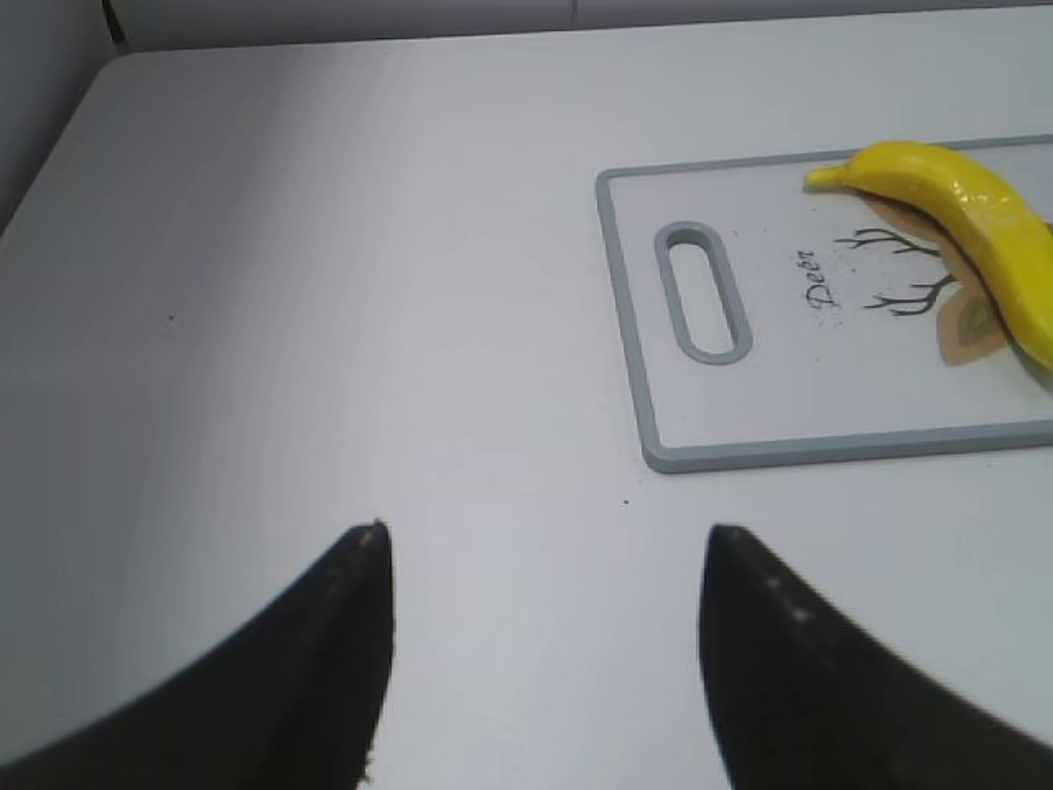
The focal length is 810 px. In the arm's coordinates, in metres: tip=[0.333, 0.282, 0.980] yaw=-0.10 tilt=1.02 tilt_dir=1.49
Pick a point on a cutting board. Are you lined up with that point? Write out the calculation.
Cutting board: pixel (658, 346)
Going straight down, the gripper lands: below the image
Error right in the image: about 0.060 m
Error up in the image: about 0.230 m
Image right, in the arm's axes = (cos(yaw), sin(yaw)) = (cos(-0.10), sin(-0.10)) = (0.995, -0.100)
Image up, in the arm's axes = (-sin(yaw), cos(yaw)) = (0.100, 0.995)
Move = error right * image right + error up * image up = 0.060 * (0.995, -0.100) + 0.230 * (0.100, 0.995) = (0.083, 0.223) m
Goal = tip + move = (0.333, 0.282) + (0.083, 0.223) = (0.416, 0.505) m
Distance to move = sqrt(0.083^2 + 0.223^2) = 0.238 m
Lined up (within 0.02 m)? 0.238 >= 0.02, so no
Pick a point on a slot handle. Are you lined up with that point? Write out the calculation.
Slot handle: pixel (703, 292)
Going straight down, the gripper lands: below the image
Error right in the image: about 0.089 m
Error up in the image: about 0.273 m
Image right, in the arm's axes = (cos(yaw), sin(yaw)) = (cos(-0.10), sin(-0.10)) = (0.995, -0.100)
Image up, in the arm's axes = (-sin(yaw), cos(yaw)) = (0.100, 0.995)
Move = error right * image right + error up * image up = 0.089 * (0.995, -0.100) + 0.273 * (0.100, 0.995) = (0.116, 0.263) m
Goal = tip + move = (0.333, 0.282) + (0.116, 0.263) = (0.449, 0.545) m
Distance to move = sqrt(0.116^2 + 0.263^2) = 0.287 m
Lined up (within 0.02 m)? 0.287 >= 0.02, so no
